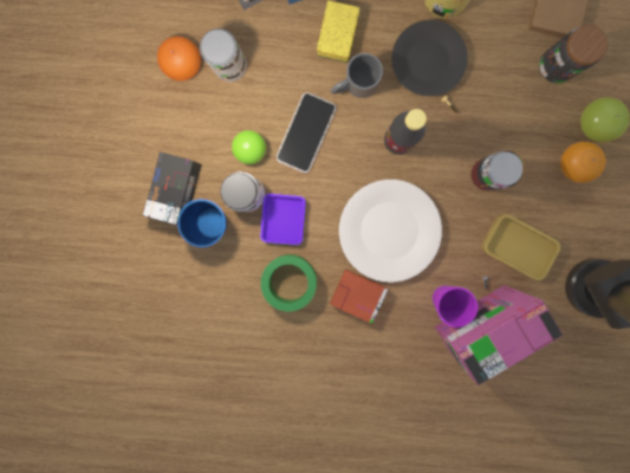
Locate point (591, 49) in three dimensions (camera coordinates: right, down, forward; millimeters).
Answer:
(480, -325, 920)

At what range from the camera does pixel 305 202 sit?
1082 millimetres

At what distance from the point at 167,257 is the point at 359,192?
410mm

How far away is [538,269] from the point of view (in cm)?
106.9

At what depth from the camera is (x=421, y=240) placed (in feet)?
3.512

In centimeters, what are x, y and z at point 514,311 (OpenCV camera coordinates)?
(33.7, 12.6, 90.0)

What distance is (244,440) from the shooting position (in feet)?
3.623

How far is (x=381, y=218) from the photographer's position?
3.528ft

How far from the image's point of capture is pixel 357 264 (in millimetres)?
1065

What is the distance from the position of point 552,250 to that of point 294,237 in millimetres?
517

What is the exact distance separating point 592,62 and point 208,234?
2.547 ft

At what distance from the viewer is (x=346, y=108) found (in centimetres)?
107.4

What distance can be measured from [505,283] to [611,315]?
199 mm

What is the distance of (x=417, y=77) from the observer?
106.3 cm

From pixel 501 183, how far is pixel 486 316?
0.238 m

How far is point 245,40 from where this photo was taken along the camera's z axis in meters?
1.077

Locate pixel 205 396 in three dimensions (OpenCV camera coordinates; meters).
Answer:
(-0.224, 0.326, 1.104)

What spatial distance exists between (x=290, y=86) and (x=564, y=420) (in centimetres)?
87.1
